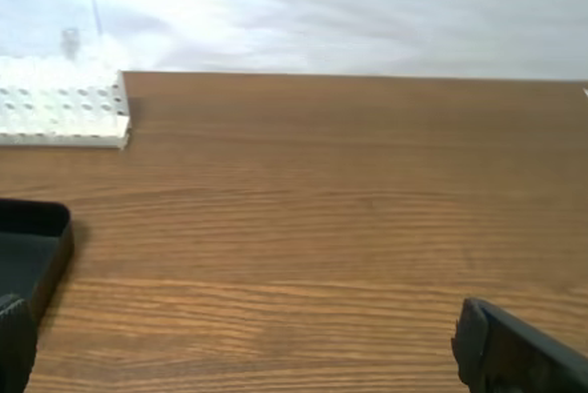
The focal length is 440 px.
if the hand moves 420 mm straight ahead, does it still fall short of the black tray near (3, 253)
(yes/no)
no
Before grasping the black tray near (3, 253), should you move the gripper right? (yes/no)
no
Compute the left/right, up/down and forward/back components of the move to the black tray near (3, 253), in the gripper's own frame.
left by 231 mm; down by 174 mm; forward by 254 mm
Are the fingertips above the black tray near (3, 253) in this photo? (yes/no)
no
